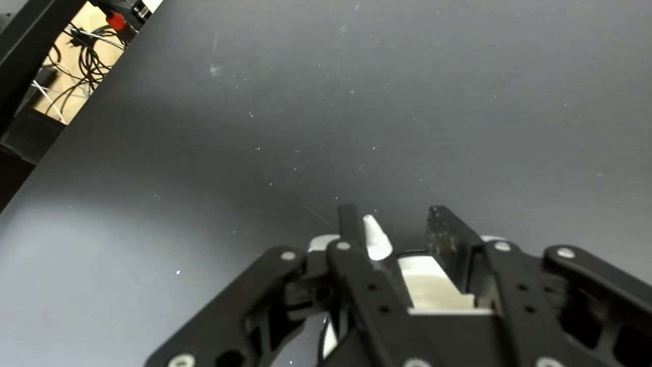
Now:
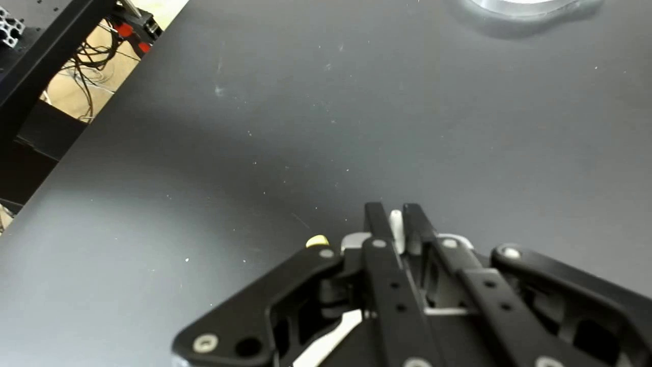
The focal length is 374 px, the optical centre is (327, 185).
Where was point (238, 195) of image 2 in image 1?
[239, 189]
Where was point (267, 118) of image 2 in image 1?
[272, 95]
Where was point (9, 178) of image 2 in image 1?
out of view
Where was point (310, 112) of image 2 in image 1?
[324, 83]
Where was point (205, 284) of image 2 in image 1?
[200, 303]
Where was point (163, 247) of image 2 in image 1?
[150, 259]
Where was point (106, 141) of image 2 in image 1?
[88, 139]
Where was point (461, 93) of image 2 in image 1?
[516, 41]
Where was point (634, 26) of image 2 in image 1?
out of view
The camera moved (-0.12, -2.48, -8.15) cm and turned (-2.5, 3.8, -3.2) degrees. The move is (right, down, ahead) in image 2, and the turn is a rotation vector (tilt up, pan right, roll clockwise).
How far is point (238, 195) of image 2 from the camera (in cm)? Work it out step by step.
Match in image 1: (239, 189)
Lens distortion: small
With the camera's turn undone = (239, 189) rotated by (2.5, -3.8, 3.2) degrees = (213, 167)
Disparity in y = 167 - 195 = -28 px
Pixels from centre = 167 - 185 = -18 px
Depth = (focal length * move down - pixels from centre * move ahead) / disparity = (374 * (-2.48) - (-18) * (-8.15)) / (-28) = (-927.52 - 146.7) / (-28) = -1074.22 / (-28) = 38.4 cm
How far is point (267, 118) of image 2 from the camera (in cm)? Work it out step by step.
Match in image 1: (272, 95)
Lens distortion: small
With the camera's turn undone = (272, 95) rotated by (2.5, -3.8, 3.2) degrees = (251, 73)
Disparity in y = 73 - 118 = -45 px
Pixels from centre = 73 - 185 = -112 px
Depth = (focal length * move down - pixels from centre * move ahead) / disparity = (374 * (-2.48) - (-112) * (-8.15)) / (-45) = (-927.52 - 912.8) / (-45) = -1840.32 / (-45) = 40.9 cm
